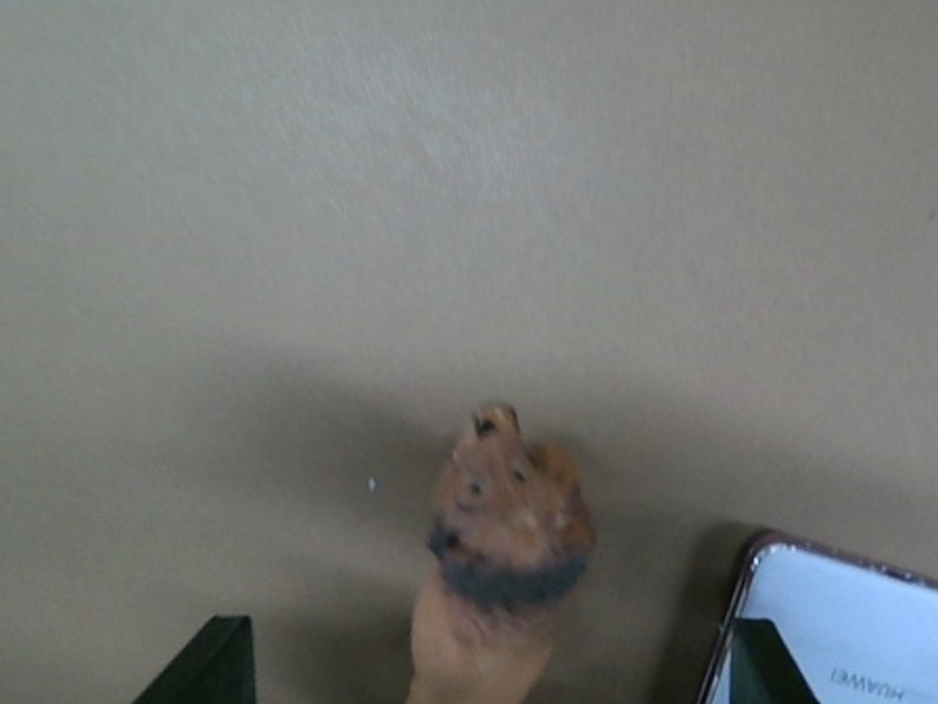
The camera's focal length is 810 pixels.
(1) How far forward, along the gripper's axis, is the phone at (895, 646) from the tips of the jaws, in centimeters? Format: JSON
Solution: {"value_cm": 4.9}
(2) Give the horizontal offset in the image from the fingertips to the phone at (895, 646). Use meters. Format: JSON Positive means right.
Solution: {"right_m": 0.104}
